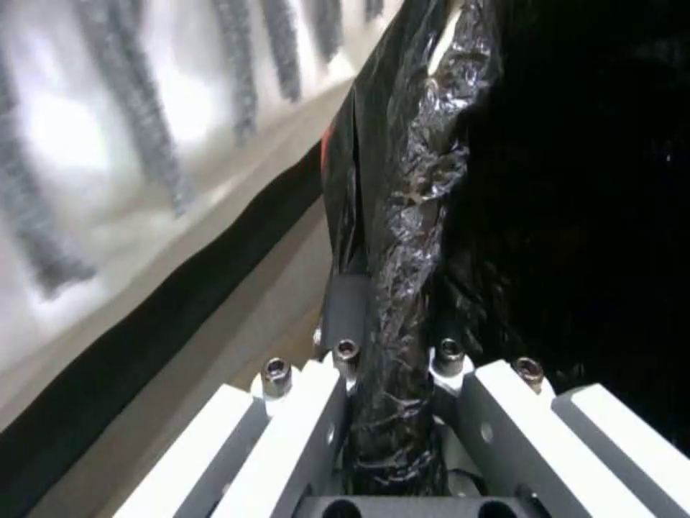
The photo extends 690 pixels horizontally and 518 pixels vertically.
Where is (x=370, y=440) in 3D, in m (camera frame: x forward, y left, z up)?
(0.092, -0.006, -0.035)

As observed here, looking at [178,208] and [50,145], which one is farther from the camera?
[178,208]

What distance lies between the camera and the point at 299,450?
0.239 feet

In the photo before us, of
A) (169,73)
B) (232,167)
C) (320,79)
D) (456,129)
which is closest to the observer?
(456,129)

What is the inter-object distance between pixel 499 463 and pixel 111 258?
15.9 centimetres

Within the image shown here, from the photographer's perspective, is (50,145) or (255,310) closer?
(50,145)

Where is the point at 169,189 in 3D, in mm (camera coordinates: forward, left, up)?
(160, 82, 25)

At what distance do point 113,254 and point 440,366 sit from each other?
0.140 metres

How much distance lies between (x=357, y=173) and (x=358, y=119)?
0.015 meters

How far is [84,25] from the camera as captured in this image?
0.131 m

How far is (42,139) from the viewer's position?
0.125m

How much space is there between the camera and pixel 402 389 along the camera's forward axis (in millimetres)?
90

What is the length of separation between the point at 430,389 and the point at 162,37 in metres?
0.152

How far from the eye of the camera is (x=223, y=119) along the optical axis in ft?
0.573

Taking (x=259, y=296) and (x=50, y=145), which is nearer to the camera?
(x=50, y=145)

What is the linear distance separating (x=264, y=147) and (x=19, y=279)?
11.7 cm

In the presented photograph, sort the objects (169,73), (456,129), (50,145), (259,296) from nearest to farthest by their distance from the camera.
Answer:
(456,129)
(50,145)
(169,73)
(259,296)

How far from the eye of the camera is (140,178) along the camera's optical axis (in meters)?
0.150

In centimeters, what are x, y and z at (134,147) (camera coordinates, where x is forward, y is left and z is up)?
(14.7, 9.0, 3.6)

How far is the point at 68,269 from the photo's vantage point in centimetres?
14.2

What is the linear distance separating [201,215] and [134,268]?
0.122 ft

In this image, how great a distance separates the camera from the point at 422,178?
9.4cm

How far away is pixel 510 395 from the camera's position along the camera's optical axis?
8.1 cm
